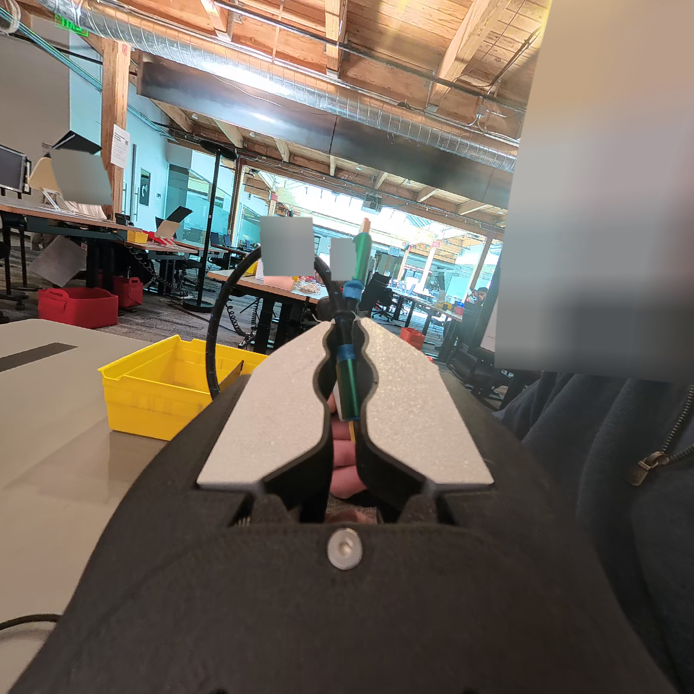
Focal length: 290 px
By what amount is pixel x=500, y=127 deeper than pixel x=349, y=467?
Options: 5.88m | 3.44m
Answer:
3.44m
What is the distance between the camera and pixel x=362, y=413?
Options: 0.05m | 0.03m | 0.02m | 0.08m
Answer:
0.08m
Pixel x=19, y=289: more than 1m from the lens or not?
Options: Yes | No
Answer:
Yes
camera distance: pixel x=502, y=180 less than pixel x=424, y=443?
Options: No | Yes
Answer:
No
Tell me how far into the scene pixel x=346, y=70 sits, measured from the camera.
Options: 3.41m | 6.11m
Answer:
3.41m
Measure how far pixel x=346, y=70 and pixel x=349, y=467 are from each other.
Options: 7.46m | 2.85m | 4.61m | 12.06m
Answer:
4.61m
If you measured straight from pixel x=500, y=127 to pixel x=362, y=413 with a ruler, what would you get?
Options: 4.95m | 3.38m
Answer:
4.95m
